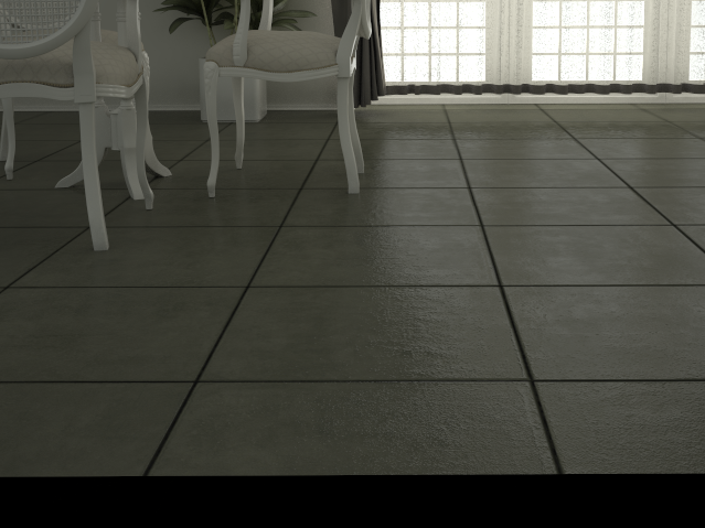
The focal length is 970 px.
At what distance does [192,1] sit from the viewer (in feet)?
17.7

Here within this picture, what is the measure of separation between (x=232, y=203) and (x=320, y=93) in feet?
8.86

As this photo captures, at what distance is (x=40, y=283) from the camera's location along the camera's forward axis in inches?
97.3

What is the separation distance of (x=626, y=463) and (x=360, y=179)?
2337mm

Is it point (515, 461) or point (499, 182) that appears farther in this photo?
point (499, 182)

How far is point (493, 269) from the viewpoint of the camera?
8.25 ft

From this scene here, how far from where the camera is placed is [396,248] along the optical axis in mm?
2731

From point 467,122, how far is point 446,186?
179 cm

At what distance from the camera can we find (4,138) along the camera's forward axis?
4213 millimetres

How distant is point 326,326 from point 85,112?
41.0 inches

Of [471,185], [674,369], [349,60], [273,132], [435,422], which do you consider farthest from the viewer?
[273,132]

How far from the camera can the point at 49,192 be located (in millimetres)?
3568

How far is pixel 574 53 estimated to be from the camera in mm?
5716

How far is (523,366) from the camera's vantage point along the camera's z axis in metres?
1.88

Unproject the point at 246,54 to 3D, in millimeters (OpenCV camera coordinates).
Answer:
(-364, -713, 3291)

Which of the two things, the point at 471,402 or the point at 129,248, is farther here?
the point at 129,248

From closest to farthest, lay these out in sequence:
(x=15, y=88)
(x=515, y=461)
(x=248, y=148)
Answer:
(x=515, y=461), (x=15, y=88), (x=248, y=148)

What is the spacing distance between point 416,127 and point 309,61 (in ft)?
6.09

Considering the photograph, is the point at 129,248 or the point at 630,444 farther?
the point at 129,248

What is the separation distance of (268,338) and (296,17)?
150 inches

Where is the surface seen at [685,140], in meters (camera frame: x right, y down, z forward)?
(1.59, -0.58, 4.55)

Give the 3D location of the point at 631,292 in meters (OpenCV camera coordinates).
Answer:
(0.66, 0.07, 2.31)

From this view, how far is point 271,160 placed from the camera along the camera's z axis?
13.7 ft
